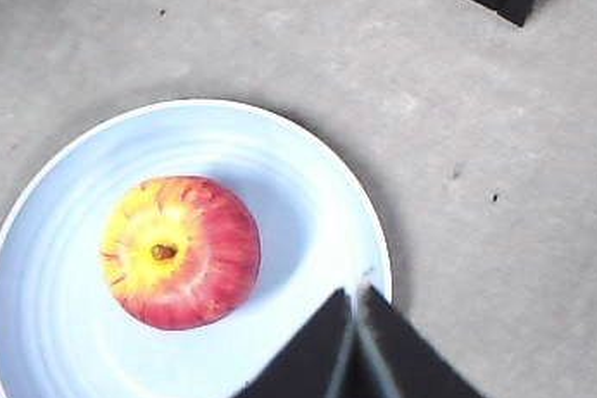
Q1. Estimate the apple located at (182, 238)'s real width, not how big it looks in the image. Report lengths in centimeters. Number only.
A1. 7.3

Q2. Determine the distance from the blue plate located at (90, 379) to the apple located at (182, 238). Report lengths in centimeters. Number only.
A2. 9.8

Q3. distance from camera to the apple located at (182, 238), in centimeters? Number only.
A3. 35.6

